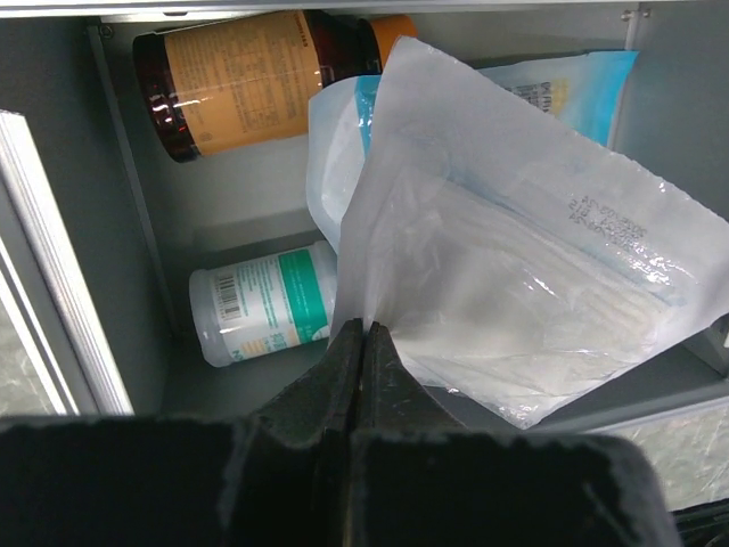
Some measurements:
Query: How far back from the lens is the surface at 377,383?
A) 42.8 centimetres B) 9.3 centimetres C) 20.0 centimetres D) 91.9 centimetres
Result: B
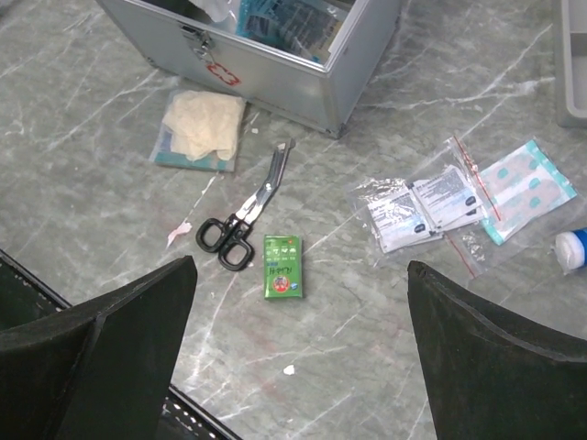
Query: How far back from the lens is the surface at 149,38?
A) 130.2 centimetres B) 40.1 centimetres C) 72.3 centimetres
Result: B
